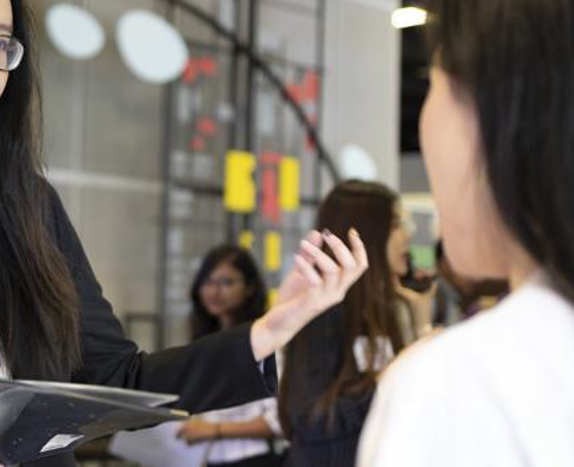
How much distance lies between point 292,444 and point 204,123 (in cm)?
449

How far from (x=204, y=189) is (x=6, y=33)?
5.97m

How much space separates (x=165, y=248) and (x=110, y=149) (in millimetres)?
744

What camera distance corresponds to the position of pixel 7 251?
168 cm

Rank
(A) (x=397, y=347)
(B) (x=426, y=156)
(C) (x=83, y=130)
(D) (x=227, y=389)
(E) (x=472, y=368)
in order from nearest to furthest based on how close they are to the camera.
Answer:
(E) (x=472, y=368) → (B) (x=426, y=156) → (D) (x=227, y=389) → (A) (x=397, y=347) → (C) (x=83, y=130)

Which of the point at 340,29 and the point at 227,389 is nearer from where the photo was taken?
the point at 227,389

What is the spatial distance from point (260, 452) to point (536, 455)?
3.79 metres

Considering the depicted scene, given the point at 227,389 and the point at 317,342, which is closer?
the point at 227,389

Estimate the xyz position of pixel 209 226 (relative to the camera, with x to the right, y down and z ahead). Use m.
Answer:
(-0.52, -0.05, 7.68)

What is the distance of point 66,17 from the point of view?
696 centimetres

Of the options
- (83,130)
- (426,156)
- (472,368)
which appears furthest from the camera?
(83,130)

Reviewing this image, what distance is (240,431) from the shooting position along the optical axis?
14.2 feet

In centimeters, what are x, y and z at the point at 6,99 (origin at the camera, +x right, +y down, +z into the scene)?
(-45, -22, 183)

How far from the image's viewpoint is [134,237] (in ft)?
24.1

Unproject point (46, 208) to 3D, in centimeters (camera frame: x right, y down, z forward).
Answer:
(-39, -4, 182)

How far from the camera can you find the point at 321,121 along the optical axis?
8.47m

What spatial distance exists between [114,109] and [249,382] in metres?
5.73

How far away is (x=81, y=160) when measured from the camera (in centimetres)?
710

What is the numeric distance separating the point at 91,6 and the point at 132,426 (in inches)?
238

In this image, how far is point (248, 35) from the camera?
8.00 meters

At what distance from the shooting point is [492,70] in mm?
765

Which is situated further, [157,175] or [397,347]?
[157,175]

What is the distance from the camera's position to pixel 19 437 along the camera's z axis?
1242 millimetres
